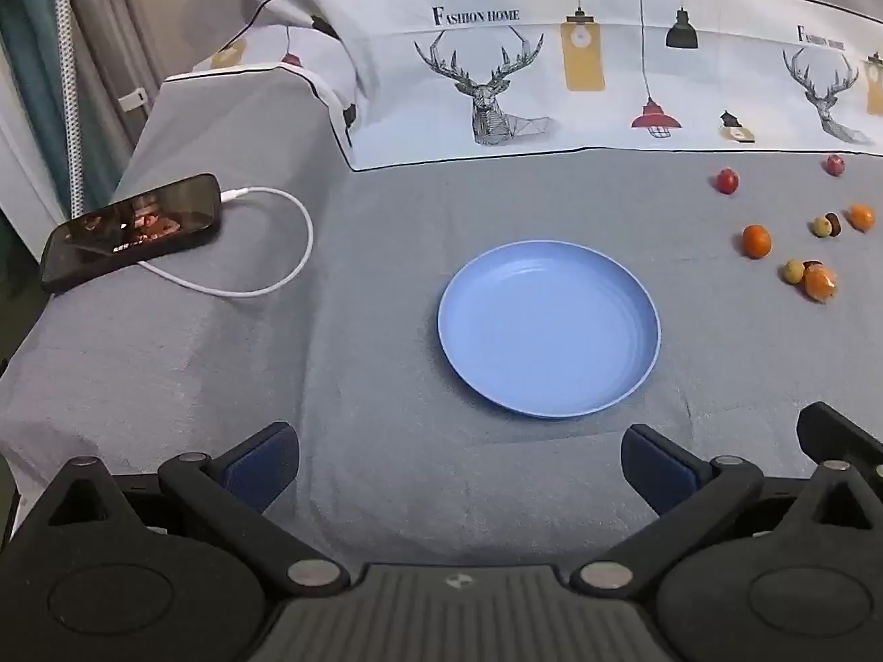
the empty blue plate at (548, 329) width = 20 cm
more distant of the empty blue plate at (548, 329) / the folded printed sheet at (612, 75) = the folded printed sheet
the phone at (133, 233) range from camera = 31 cm
